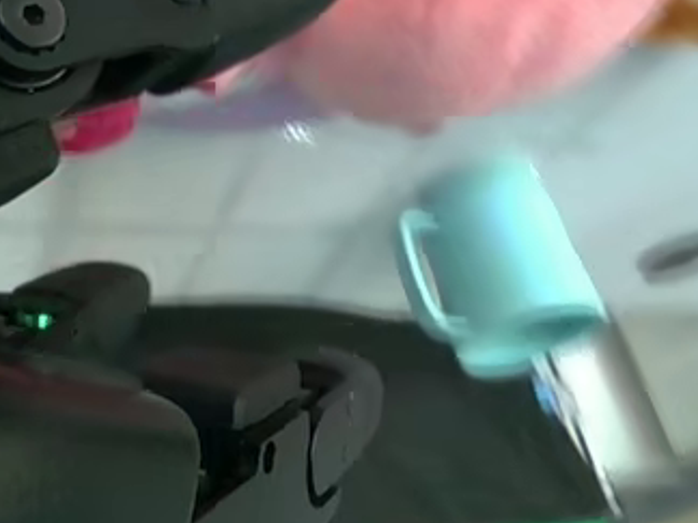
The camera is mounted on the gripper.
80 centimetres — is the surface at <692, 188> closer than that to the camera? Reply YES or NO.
YES
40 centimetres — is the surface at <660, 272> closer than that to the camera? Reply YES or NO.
NO
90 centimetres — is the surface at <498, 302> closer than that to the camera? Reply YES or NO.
YES
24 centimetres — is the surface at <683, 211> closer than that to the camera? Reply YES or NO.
NO
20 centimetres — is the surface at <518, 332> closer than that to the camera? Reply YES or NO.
NO
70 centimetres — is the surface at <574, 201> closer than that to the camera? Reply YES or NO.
YES
